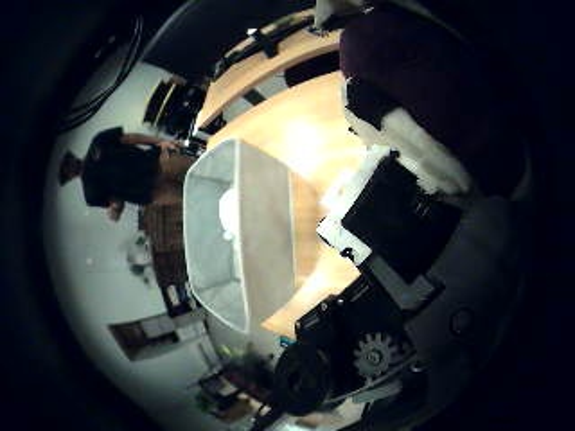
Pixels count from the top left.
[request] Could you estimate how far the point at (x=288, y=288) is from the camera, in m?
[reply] 0.271 m or so.
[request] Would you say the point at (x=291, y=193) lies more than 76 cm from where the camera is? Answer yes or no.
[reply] No
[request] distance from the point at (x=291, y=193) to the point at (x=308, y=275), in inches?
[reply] Just about 7.7 in.
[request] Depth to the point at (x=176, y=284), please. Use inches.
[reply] Estimated at 64.6 in.
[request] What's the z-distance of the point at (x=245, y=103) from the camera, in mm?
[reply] Maybe 1787 mm.
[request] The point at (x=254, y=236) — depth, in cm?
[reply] I'd estimate 20.2 cm.
